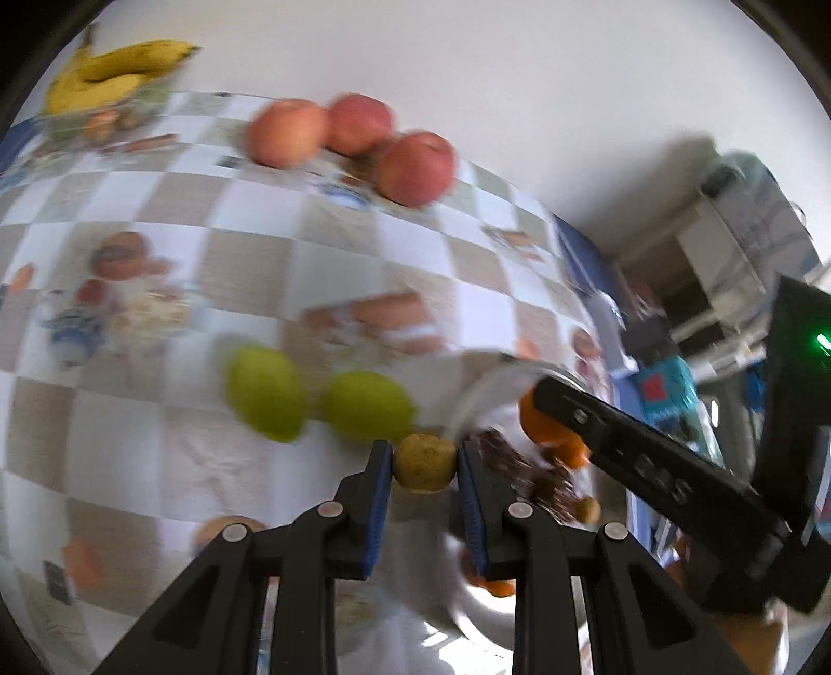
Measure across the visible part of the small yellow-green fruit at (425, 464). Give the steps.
Actual size ≈ 2.4 cm
Opposite edges: (425, 432), (425, 494)
Apparent size = 494 - 432 = 62 px
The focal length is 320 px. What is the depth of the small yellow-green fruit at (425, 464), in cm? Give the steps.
Depth = focal length × actual size / apparent size = 320 × 2.4 / 62 = 12.4 cm
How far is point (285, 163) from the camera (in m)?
0.222
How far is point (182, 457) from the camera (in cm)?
13.0
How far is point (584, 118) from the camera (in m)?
0.317
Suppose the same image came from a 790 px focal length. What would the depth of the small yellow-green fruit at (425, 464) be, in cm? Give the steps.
Depth = focal length × actual size / apparent size = 790 × 2.4 / 62 = 30.6 cm
